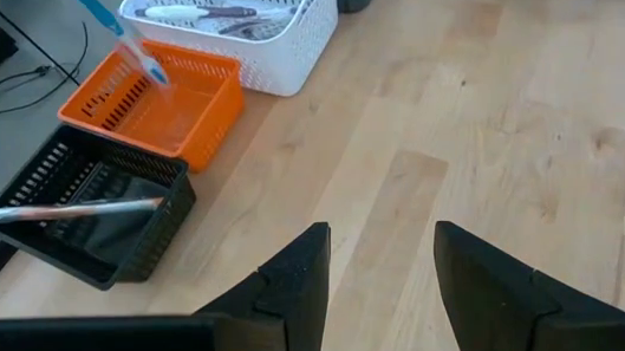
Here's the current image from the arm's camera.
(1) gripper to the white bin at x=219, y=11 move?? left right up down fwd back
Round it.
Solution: Left by 14 cm; up by 7 cm; forward by 33 cm
